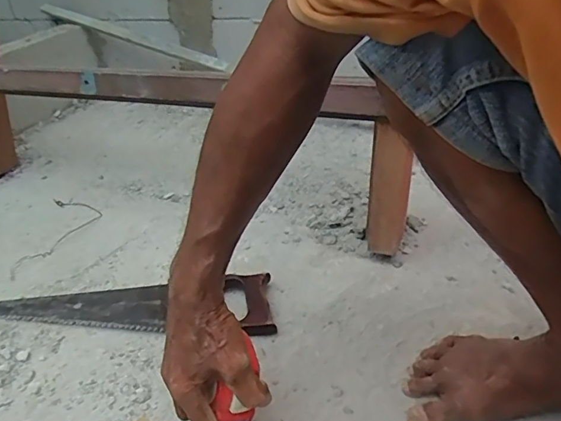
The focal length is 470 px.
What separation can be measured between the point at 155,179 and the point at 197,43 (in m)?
0.474

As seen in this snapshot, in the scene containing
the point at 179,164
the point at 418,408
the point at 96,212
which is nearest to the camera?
the point at 418,408

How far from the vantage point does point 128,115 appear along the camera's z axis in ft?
4.052

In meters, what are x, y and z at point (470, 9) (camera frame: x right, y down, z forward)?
(0.087, -0.092, 0.223)

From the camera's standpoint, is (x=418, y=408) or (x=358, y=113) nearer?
(x=418, y=408)

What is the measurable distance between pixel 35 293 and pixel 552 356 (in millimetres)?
632

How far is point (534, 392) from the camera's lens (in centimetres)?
44.5

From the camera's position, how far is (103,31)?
51.44 inches

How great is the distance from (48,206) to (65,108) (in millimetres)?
532

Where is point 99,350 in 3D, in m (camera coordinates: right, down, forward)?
(-0.224, 0.173, 0.572)

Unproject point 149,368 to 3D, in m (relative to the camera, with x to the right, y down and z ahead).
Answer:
(-0.153, 0.184, 0.544)

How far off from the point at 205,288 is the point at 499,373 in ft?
0.973

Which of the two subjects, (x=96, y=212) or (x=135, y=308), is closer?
(x=135, y=308)

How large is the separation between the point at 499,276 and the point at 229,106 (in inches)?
18.21

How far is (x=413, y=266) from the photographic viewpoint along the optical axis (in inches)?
26.37

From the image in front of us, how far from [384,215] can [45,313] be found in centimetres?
47.6

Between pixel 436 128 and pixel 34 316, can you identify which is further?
pixel 34 316

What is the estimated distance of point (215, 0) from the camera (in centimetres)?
118.0

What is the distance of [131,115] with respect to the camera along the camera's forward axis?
123.1cm

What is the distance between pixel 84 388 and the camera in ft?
1.718

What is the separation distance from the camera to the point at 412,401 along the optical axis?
0.494 metres

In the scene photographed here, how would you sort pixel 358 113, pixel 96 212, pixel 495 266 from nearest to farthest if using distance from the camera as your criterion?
pixel 358 113 → pixel 495 266 → pixel 96 212

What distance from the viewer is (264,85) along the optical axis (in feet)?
1.131
